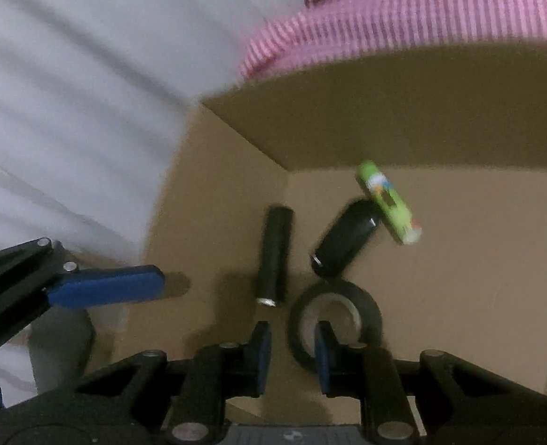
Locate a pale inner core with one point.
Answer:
[334, 320]

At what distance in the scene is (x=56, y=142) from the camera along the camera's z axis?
87.9 centimetres

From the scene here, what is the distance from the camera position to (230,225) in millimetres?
266

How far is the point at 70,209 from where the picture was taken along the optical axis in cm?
93.6

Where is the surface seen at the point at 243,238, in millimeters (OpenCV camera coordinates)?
(-24, 12, 276)

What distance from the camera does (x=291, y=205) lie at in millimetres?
276

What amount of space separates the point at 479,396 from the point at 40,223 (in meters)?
1.093

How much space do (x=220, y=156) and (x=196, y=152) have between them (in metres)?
0.020

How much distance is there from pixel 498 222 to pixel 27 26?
1.133 meters

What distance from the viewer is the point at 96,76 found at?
91.8 centimetres

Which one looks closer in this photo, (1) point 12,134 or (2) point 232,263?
(2) point 232,263

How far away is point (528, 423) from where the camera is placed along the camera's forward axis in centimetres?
4.5

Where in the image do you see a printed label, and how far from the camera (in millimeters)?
(388,202), 217 millimeters

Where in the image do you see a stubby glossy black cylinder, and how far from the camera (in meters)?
(345, 237), 0.226 meters

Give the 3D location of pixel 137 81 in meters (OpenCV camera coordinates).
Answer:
(-0.442, -0.460, 1.020)

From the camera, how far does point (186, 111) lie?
1.183 metres

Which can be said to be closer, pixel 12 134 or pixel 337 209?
pixel 337 209

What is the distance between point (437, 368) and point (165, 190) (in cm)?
19.3

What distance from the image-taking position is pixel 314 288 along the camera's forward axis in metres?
0.228

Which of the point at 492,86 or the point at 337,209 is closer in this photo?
the point at 492,86
